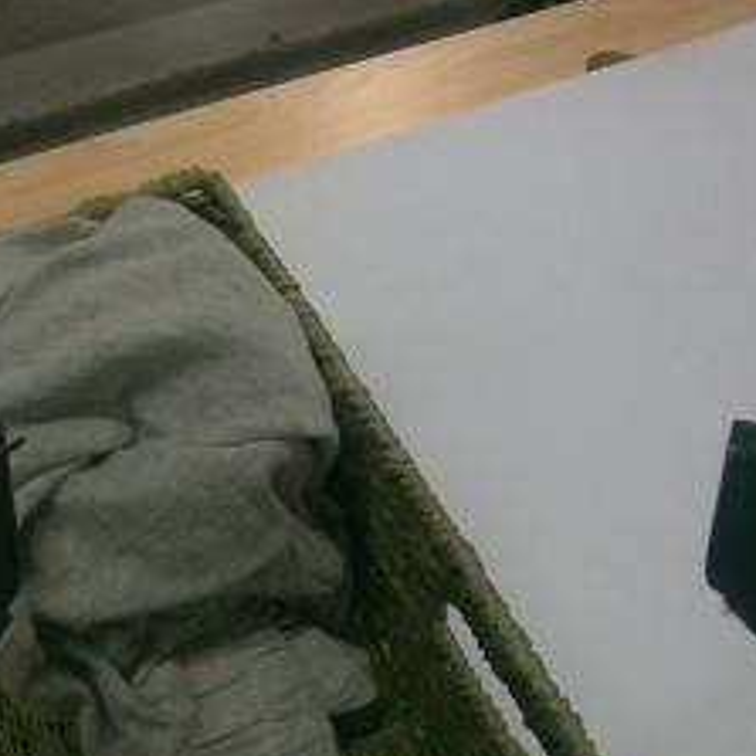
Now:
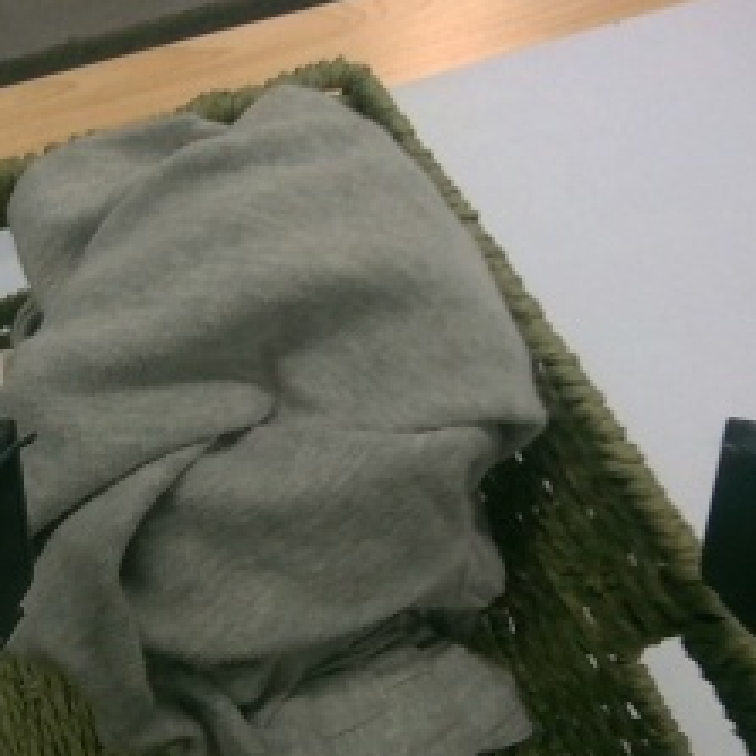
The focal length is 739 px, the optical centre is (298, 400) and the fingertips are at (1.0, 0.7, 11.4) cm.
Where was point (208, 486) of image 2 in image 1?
[77, 493]
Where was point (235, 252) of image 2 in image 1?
[92, 324]
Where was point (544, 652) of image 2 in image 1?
[395, 634]
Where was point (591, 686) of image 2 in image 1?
[422, 654]
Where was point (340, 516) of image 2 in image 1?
[175, 510]
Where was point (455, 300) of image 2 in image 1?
[254, 350]
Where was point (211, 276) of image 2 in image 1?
[74, 342]
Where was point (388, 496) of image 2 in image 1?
[210, 493]
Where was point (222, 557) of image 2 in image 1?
[92, 546]
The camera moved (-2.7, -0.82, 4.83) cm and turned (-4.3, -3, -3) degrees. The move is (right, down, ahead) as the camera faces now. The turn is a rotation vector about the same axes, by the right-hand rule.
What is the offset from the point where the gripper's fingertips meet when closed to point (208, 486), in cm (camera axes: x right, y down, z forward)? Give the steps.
In image 1: (77, 493)
Lens distortion: small
Without the rotation = (77, 493) rotated by (4.3, 3, 3) degrees = (117, 426)
Disparity in x = 117 − 208 = -91 px
Pixels from centre = 117 − 298 = -181 px
Depth = (focal length × move right − pixels from centre × move ahead) / disparity = (739 × (-2.7) − (-181) × 4.83) / (-91) = (-1995.3 − (-874.23)) / (-91) = -1121.07 / (-91) = 12.3 cm
Right of the camera = (x − centre x) × depth / focal length = (208 − 298) × 12.3 / 739 = -1.5 cm
Down from the camera = (y − centre y) × depth / focal length = (486 − 400) × 12.3 / 739 = 1.4 cm
Offset = (right, down, depth) − fingertips = (-1.5, 1.4, 12.3) − (1.0, 0.7, 11.4) = (-2.5, 0.7, 0.9) cm
Between the fingers? maybe
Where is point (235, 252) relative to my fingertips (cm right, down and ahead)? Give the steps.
In image 1: (92, 324)
Lens distortion: small
Without the rotation = (92, 324) rotated by (4.3, 3, 3) degrees = (137, 259)
Disparity in x = 137 − 235 = -98 px
Pixels from centre = 137 − 298 = -161 px
Depth = (focal length × move right − pixels from centre × move ahead) / disparity = (739 × (-2.7) − (-161) × 4.83) / (-98) = (-1995.3 − (-777.63)) / (-98) = -1217.67 / (-98) = 12.4 cm
Right of the camera = (x − centre x) × depth / focal length = (235 − 298) × 12.4 / 739 = -1.1 cm
Down from the camera = (y − centre y) × depth / focal length = (252 − 400) × 12.4 / 739 = -2.5 cm
Offset = (right, down, depth) − fingertips = (-1.1, -2.5, 12.4) − (1.0, 0.7, 11.4) = (-2.1, -3.2, 1.0) cm
Between the fingers? no
